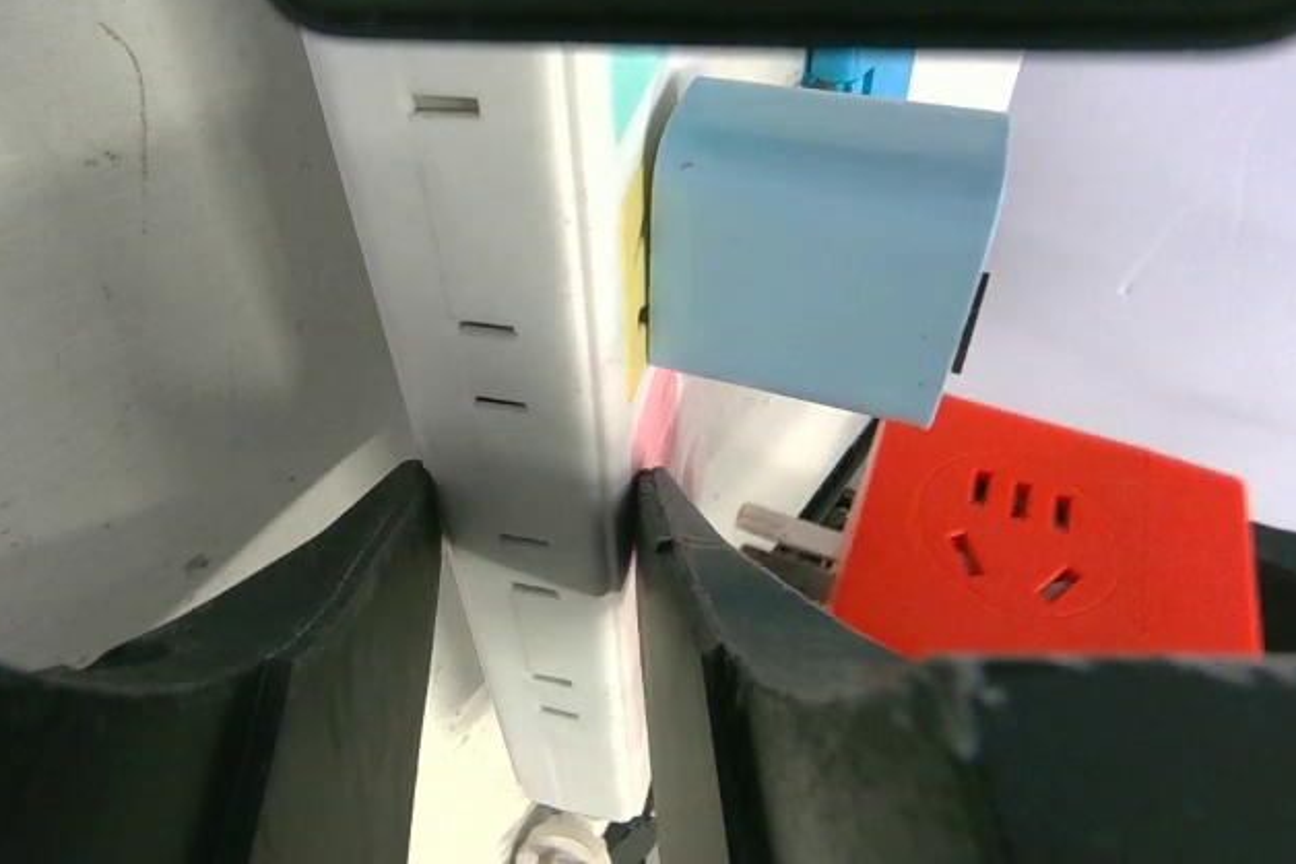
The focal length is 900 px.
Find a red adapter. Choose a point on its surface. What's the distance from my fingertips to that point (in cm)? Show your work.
Where the fingertips would meet: at (536, 482), depth ~ 14.9 cm
Red adapter: at (1049, 539), depth ~ 14.1 cm
Ahead = object depth - fingertip depth = 14.1 - 14.9 = -0.8 cm
Right of the fingertips ~ 8.2 cm
Down from the fingertips ~ 0.8 cm
Distance = sqrt(ahead**2 + right**2 + down**2) = sqrt((-0.8)**2 + 8.2**2 + 0.8**2) = 8.3 cm
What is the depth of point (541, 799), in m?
0.203
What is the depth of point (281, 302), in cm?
13.3
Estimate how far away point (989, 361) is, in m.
0.727
